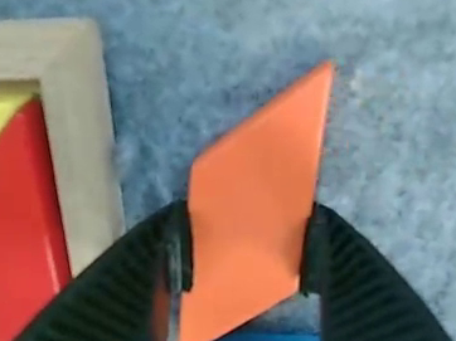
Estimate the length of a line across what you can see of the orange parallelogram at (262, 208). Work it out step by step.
True span ≈ 2.5 cm
Edge pixels: (188, 197), (309, 216)
Apparent span = √((309 − 188)² + (216 − 197)²) = 122 px
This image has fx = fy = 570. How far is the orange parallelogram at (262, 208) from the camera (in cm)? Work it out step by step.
Distance = focal length × true span / apparent span = 570 × 2.5 / 122 = 11.7 cm
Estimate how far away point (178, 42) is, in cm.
11.0
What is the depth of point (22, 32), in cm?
10.1
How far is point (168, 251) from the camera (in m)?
0.11
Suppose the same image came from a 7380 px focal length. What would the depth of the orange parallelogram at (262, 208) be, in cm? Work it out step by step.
Distance = focal length × true span / apparent span = 7380 × 2.5 / 122 = 151.2 cm
